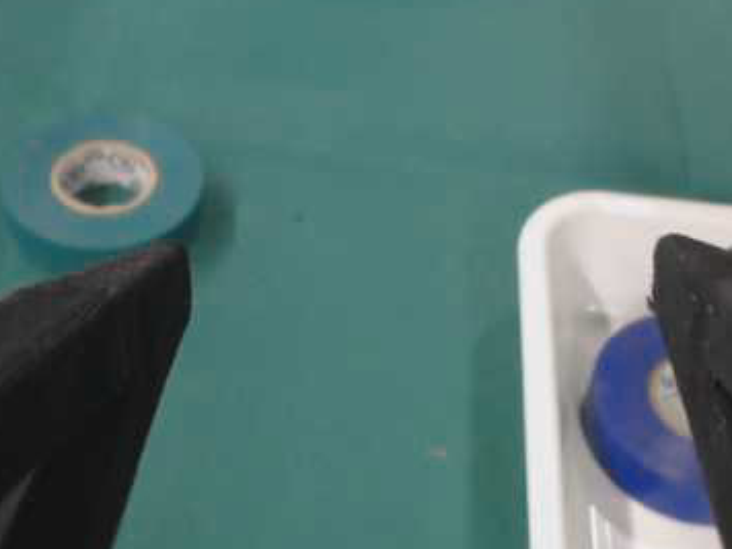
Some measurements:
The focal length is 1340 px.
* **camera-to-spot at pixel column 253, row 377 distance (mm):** 445
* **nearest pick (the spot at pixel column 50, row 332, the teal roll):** spot at pixel column 50, row 332
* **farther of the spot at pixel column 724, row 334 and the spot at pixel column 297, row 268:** spot at pixel column 297, row 268
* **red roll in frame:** no
